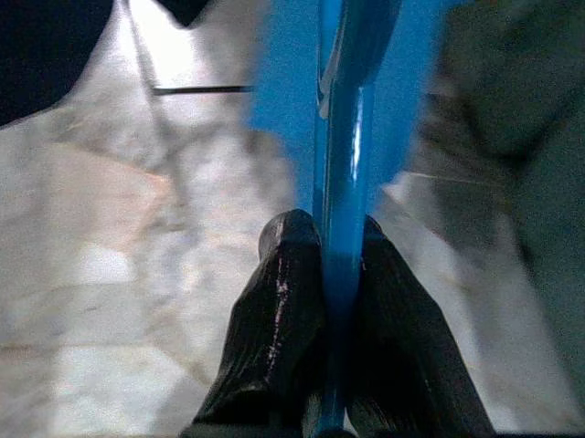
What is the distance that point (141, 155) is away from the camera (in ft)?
2.987

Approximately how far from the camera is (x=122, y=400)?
0.672 meters

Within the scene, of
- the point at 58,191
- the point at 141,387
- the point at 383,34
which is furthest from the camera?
the point at 58,191

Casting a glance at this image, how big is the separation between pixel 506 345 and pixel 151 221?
2.711 feet

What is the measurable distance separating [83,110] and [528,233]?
44.42 inches

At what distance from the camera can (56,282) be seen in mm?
791

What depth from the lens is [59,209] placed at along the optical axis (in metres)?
0.845

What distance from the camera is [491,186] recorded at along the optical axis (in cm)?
93.7

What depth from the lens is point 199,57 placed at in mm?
1094

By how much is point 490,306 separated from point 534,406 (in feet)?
0.707

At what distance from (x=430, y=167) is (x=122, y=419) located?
0.866 m

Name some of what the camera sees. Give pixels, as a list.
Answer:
- blue hanger (340, 136)

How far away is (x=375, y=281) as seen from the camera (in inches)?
2.45

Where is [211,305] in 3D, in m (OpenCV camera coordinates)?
(-0.165, 0.185, 0.760)

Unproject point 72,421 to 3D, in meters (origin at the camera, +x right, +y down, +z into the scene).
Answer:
(-0.386, 0.364, 0.655)

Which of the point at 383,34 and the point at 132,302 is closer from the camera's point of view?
the point at 383,34

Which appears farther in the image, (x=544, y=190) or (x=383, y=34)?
(x=544, y=190)

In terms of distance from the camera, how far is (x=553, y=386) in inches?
31.30
